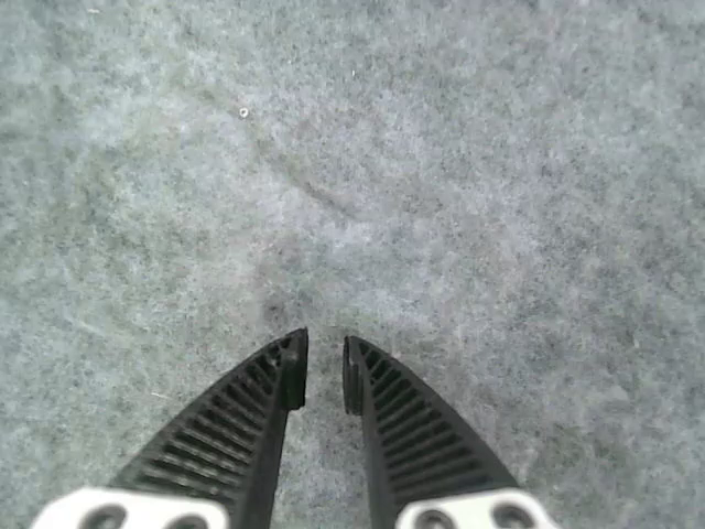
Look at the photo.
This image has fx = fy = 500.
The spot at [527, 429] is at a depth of five inches.
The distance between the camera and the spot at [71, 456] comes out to five inches.
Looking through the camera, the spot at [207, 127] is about six inches away.
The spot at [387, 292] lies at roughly six inches from the camera.
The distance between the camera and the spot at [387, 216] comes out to six inches.
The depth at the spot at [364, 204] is six inches.
